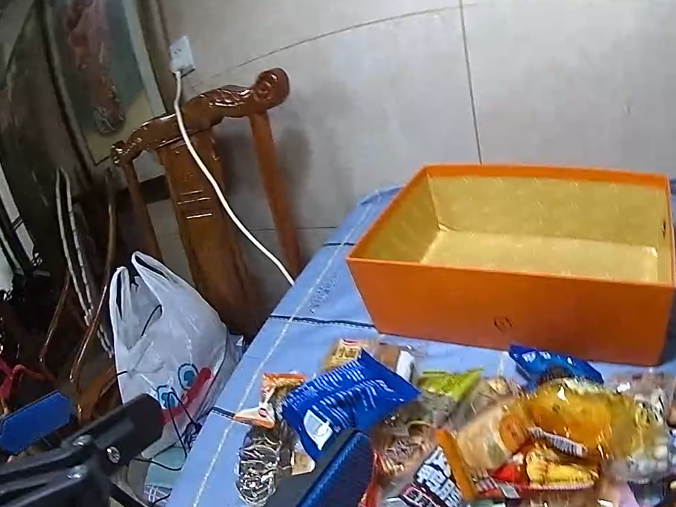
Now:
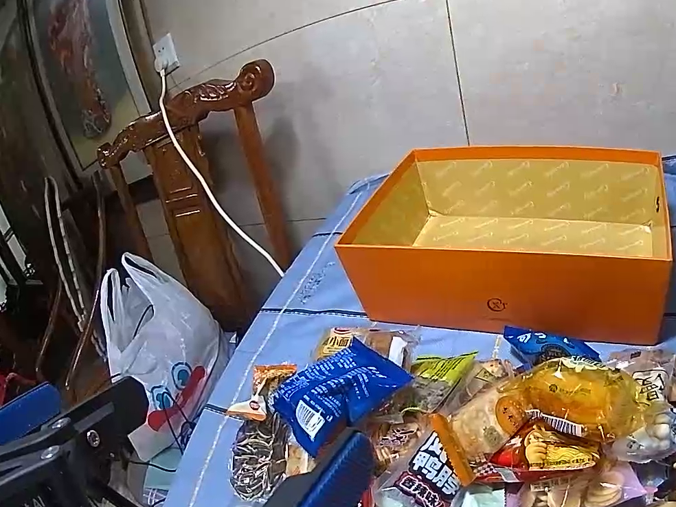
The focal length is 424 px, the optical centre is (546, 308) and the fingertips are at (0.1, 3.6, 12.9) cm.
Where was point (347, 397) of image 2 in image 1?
[354, 409]
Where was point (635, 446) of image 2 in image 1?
[633, 467]
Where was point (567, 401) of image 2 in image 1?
[569, 420]
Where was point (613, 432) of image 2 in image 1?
[612, 452]
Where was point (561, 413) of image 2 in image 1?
[562, 433]
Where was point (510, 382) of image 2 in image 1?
[514, 401]
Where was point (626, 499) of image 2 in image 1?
out of view
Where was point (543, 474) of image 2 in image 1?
[543, 491]
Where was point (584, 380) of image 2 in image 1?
[586, 401]
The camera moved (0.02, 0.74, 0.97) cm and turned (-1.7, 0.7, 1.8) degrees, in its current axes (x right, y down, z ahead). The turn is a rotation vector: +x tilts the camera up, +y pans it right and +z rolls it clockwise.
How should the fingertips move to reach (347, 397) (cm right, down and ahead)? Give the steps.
Same point in image 1: (354, 409)
Lens distortion: too large to triangulate
Depth ≈ 30.9 cm
Right of the camera ≈ -16.0 cm
Down from the camera ≈ 7.1 cm
Offset = (right, down, depth) − fingertips = (-16.0, 7.1, 30.9) − (0.1, 3.6, 12.9) = (-16.1, 3.5, 18.0) cm
Between the fingers? no
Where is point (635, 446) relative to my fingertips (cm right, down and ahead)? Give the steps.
Same point in image 1: (633, 467)
Lens distortion: small
Without the rotation = (633, 467) rotated by (1.7, -0.7, -1.8) degrees = (631, 450)
Shift in x = 631 − 635 = -4 px, too small to triangulate
Depth ≈ 29.7 cm
Right of the camera ≈ 6.6 cm
Down from the camera ≈ 10.2 cm
Offset = (right, down, depth) − fingertips = (6.6, 10.2, 29.7) − (0.1, 3.6, 12.9) = (6.5, 6.6, 16.8) cm
Between the fingers? no
